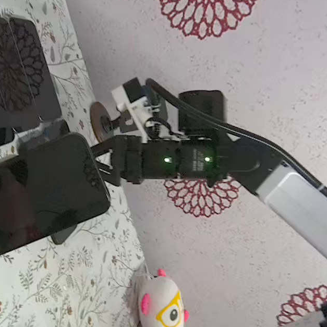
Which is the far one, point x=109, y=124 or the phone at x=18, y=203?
point x=109, y=124
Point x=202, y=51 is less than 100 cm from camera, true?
yep
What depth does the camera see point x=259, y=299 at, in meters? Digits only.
0.84
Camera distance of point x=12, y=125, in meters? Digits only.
0.45
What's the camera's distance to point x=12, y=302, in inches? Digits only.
15
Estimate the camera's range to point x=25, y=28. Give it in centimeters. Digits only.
53
